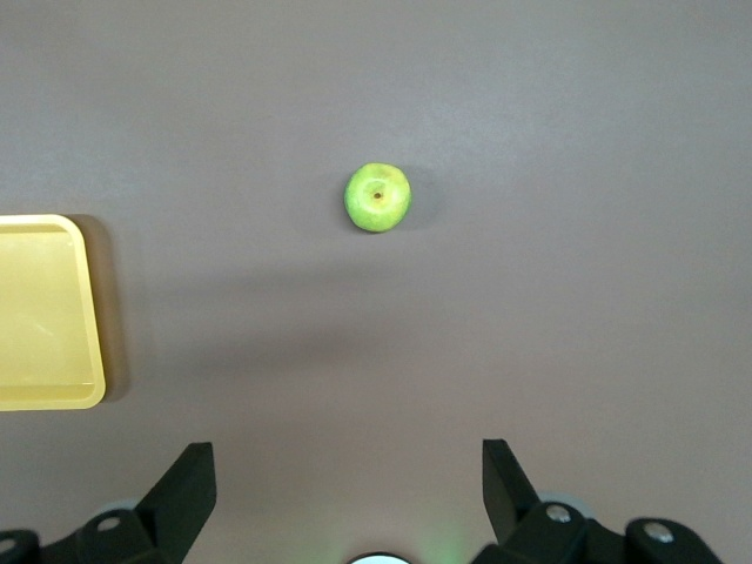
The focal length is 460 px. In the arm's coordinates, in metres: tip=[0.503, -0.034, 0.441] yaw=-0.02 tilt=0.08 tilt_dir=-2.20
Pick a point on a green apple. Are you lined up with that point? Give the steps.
Green apple: at (377, 193)
Where the gripper would land: (382, 269)
Error right in the image ~ -0.002 m
Error up in the image ~ 0.097 m
Image right, in the arm's axes = (cos(yaw), sin(yaw)) = (cos(-0.02), sin(-0.02)) = (1.000, -0.020)
Image up, in the arm's axes = (-sin(yaw), cos(yaw)) = (0.020, 1.000)
Move = error right * image right + error up * image up = -0.002 * (1.000, -0.020) + 0.097 * (0.020, 1.000) = (0.000, 0.097) m
Target = tip + move = (0.503, -0.034) + (0.000, 0.097) = (0.503, 0.063) m
Distance to move = sqrt(0.000**2 + 0.097**2) = 0.097 m
Lined up (within 0.02 m)? 0.097 >= 0.02, so no
